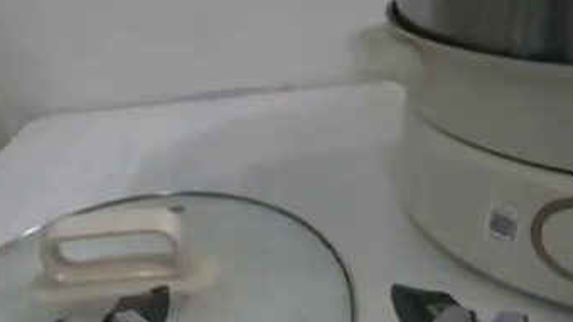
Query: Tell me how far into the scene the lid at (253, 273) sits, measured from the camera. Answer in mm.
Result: roughly 375 mm
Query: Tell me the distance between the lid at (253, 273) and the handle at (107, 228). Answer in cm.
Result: roughly 10.4 cm
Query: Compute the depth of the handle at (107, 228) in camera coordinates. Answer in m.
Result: roughly 0.331 m
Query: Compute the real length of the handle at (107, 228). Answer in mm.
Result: roughly 88 mm
